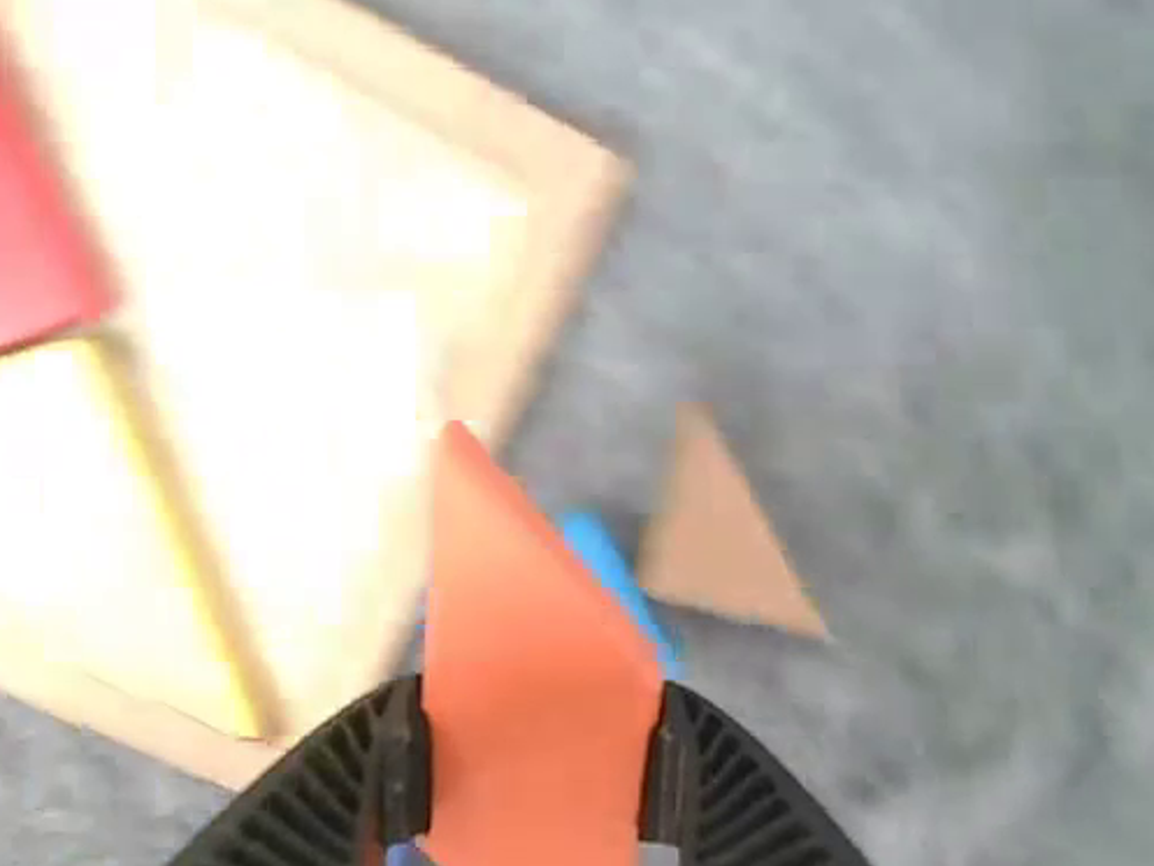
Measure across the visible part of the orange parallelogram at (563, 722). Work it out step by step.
Real size ≈ 2.6 cm
Edges: (424, 713), (654, 729)
Size in the image = √((654 − 424)² + (729 − 713)²) = 231 px
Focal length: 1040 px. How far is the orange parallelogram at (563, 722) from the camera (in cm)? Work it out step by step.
Distance from the camera = focal length × real size ÷ size in the image = 1040 × 2.6 ÷ 231 = 11.7 cm
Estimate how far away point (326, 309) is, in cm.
17.1
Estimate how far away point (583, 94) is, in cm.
17.0
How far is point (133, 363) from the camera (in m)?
0.167
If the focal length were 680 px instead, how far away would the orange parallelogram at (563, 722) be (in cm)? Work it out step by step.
Distance from the camera = focal length × real size ÷ size in the image = 680 × 2.6 ÷ 231 = 7.7 cm
